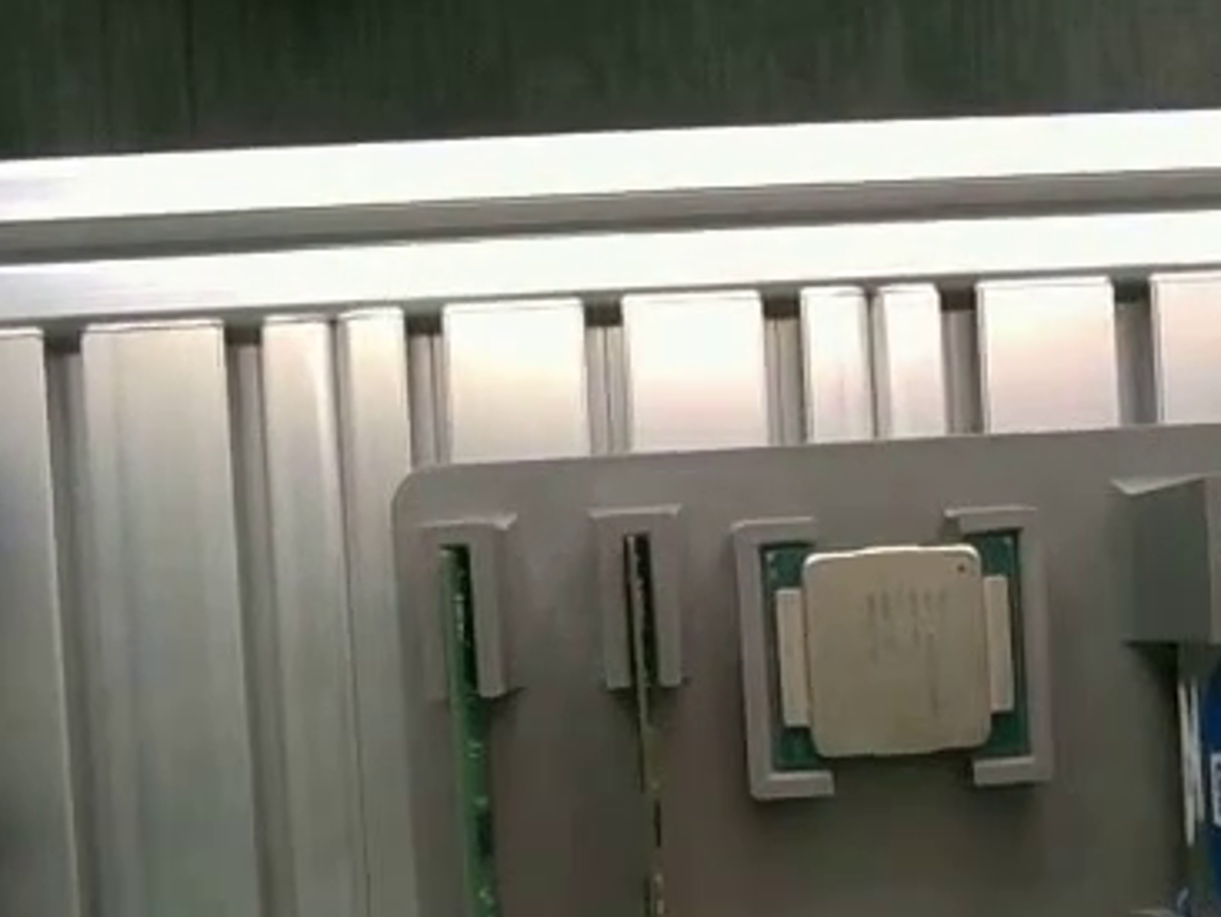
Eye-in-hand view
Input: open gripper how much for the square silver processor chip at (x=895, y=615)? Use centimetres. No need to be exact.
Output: 4 centimeters
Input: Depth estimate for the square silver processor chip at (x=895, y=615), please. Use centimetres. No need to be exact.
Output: 27 centimeters
